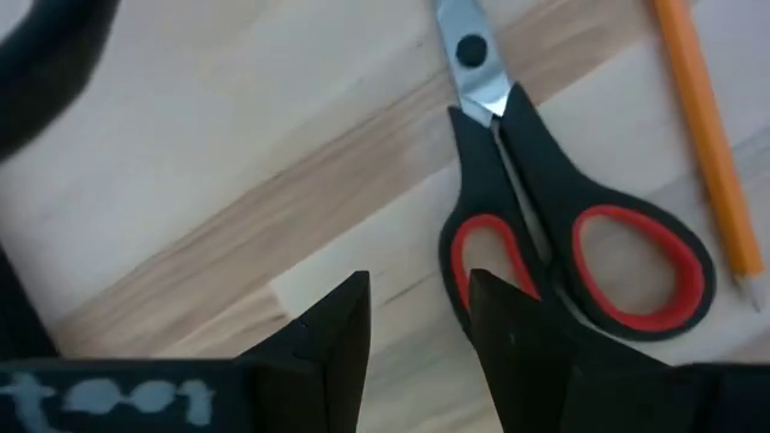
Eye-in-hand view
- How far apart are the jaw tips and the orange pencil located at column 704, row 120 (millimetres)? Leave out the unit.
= 98
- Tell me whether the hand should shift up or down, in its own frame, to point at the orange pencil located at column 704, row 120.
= up
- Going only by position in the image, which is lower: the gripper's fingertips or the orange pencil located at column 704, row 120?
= the gripper's fingertips
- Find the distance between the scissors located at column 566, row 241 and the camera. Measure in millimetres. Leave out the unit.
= 123
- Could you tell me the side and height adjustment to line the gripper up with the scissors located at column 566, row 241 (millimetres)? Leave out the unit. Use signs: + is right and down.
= [46, -7]
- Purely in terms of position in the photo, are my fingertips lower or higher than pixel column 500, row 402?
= higher
